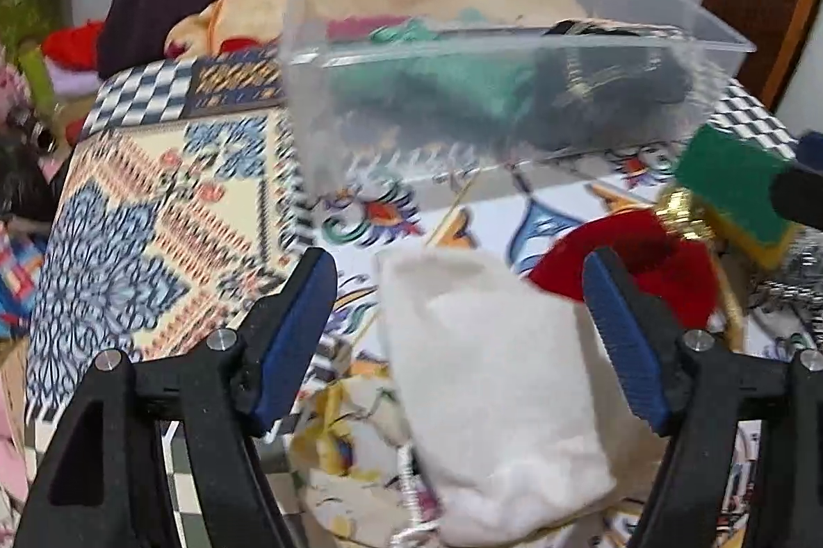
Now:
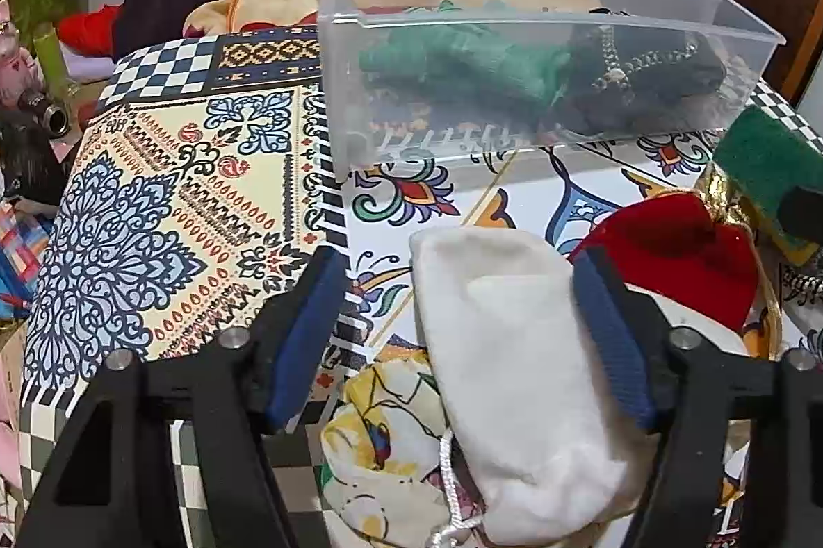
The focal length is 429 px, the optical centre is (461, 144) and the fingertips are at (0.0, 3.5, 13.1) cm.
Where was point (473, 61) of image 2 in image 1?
[437, 82]
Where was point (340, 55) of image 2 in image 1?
[308, 82]
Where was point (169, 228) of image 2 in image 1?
[154, 252]
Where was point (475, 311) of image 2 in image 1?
[434, 329]
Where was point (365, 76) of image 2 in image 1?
[334, 99]
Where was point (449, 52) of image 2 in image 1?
[412, 75]
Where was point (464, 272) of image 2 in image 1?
[425, 291]
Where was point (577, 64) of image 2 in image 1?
[541, 80]
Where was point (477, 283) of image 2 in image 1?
[437, 302]
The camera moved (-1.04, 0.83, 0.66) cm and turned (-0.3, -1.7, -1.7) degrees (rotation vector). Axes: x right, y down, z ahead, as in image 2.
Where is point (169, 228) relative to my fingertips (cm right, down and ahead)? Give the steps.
In image 1: (154, 252)
Lens distortion: too large to triangulate
Depth ≈ 15.0 cm
Right of the camera ≈ -12.5 cm
Down from the camera ≈ 3.6 cm
From the fingertips = (right, down, depth) - fingertips = (-12.5, 3.6, 15.0) - (0.0, 3.5, 13.1) = (-12.5, 0.1, 1.9) cm
If I closed now, would that point be between the fingertips? no
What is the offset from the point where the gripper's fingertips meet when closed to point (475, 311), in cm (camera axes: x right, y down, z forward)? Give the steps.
In image 1: (434, 329)
Lens distortion: small
With the camera's turn undone = (434, 329) rotated by (0.3, 1.7, 1.7) degrees = (441, 325)
Shift in x = 441 - 475 = -34 px
Pixels from centre = 441 - 461 = -20 px
Depth = (focal length × move right - pixels from centre × move ahead) / shift = (429 × (-1.04) - (-20) × 0.66) / (-34) = (-446.16 - (-13.2)) / (-34) = -432.96 / (-34) = 12.7 cm
Right of the camera ≈ 0.4 cm
Down from the camera ≈ 5.2 cm
From the fingertips = (right, down, depth) - fingertips = (0.4, 5.2, 12.7) - (0.0, 3.5, 13.1) = (0.4, 1.7, -0.4) cm
If I closed now, would that point be between the fingertips? maybe
